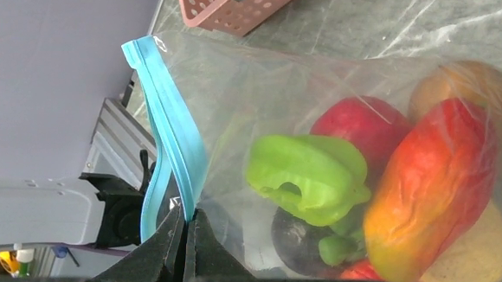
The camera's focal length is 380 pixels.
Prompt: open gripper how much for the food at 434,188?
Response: The food at 434,188 has a width of 5.9 centimeters.

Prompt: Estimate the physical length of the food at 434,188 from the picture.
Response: Physically, the food at 434,188 is about 10.0 centimeters in length.

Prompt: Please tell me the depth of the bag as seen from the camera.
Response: From the lens, the bag is about 22.6 centimeters away.

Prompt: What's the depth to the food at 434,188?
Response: The estimated depth of the food at 434,188 from the camera is 19.8 centimeters.

